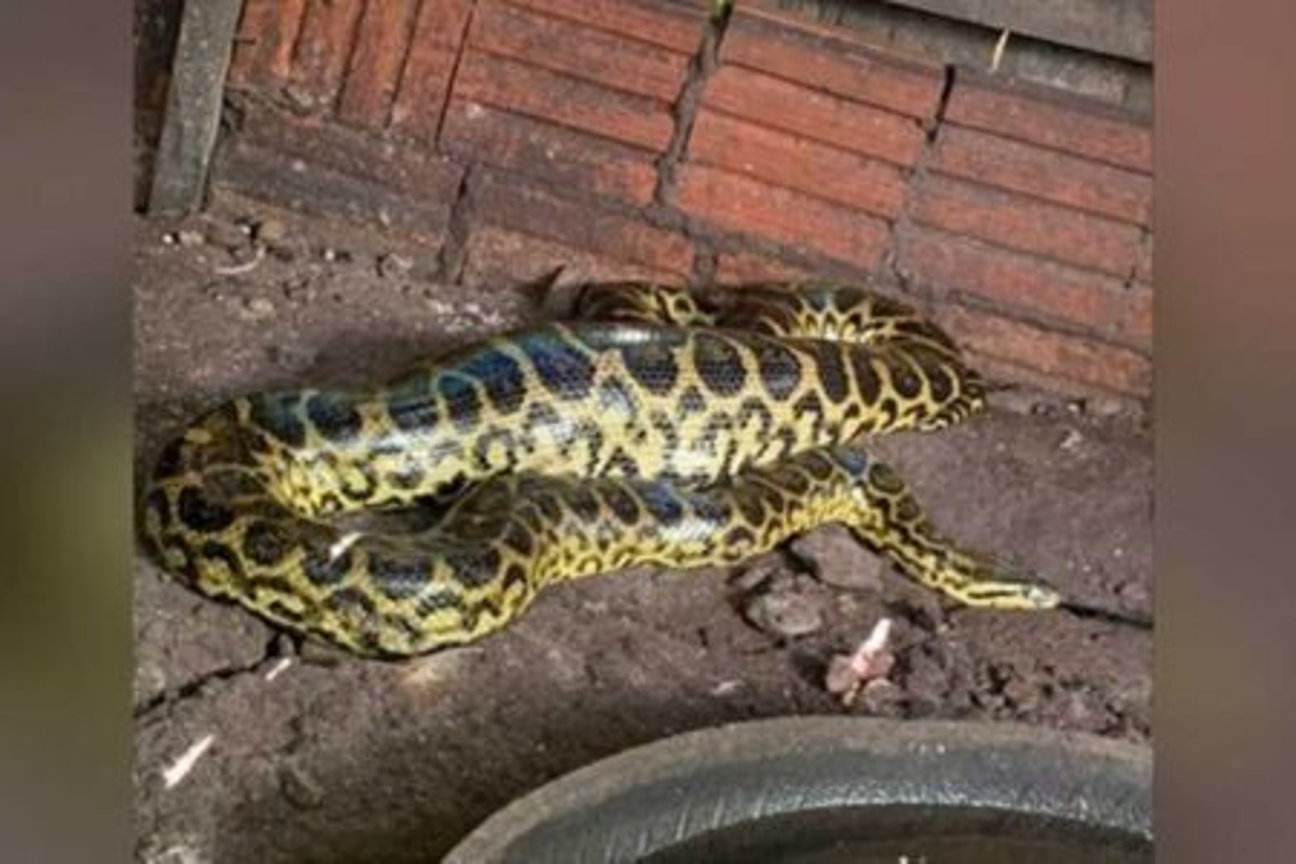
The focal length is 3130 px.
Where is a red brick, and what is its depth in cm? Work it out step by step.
Position in the image: (326, 191)
Opposite edges: (217, 165), (447, 223)
Apparent size = √((447 − 217)² + (223 − 165)²) = 237 px
Actual size ≈ 18.5 cm
Distance from the camera = focal length × actual size ÷ apparent size = 3130 × 18.5 ÷ 237 = 244.3 cm
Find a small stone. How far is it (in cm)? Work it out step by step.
Position in the image: (839, 560)
Opposite edges: (796, 540), (879, 580)
Apparent size = √((879 − 796)² + (580 − 540)²) = 92 px
Actual size ≈ 7.3 cm
Distance from the camera = focal length × actual size ÷ apparent size = 3130 × 7.3 ÷ 92 = 248.4 cm
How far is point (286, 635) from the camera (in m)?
2.42
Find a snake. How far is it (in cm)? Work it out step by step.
Position in the image: (574, 465)
Opposite edges: (142, 534), (980, 404)
Apparent size = √((980 − 142)² + (534 − 404)²) = 848 px
Actual size ≈ 67.4 cm
Distance from the camera = focal length × actual size ÷ apparent size = 3130 × 67.4 ÷ 848 = 248.8 cm
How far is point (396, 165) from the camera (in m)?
2.44
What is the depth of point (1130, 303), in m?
2.38
